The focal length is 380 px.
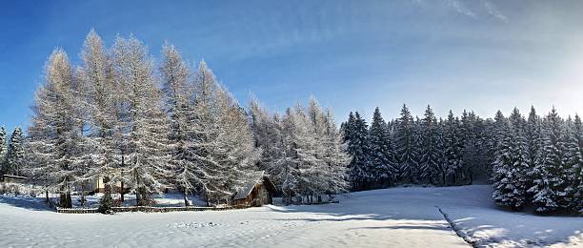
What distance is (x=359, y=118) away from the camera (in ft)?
245

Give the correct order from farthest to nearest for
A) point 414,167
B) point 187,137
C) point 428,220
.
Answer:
point 414,167 > point 187,137 > point 428,220

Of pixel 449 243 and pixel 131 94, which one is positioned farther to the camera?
pixel 131 94

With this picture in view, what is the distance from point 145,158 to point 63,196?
24.5ft

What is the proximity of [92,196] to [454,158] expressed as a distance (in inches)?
2470

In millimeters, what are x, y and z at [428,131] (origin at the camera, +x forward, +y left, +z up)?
(76375, -27165, -1420)

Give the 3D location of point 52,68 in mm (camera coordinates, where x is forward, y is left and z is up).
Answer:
(30297, 18811, 4393)

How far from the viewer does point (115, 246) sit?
13.2 meters

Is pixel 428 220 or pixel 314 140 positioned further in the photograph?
pixel 314 140

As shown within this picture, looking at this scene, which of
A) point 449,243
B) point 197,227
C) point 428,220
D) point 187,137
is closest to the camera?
point 449,243

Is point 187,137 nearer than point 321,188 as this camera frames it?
Yes

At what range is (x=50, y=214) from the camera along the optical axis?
25297 millimetres

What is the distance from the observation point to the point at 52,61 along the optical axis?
31016 mm

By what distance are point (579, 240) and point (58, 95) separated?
1369 inches

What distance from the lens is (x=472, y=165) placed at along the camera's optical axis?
77062 mm

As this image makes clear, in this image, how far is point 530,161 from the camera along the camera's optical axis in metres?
49.8

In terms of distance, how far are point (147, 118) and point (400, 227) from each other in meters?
20.2

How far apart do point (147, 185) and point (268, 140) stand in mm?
23302

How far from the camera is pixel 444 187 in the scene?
211 feet

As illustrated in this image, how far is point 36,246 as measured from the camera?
41.8 ft

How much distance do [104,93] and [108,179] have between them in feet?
22.8

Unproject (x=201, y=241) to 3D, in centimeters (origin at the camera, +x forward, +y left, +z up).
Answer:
(1450, 340, -444)

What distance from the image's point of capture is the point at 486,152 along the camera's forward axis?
7538 centimetres
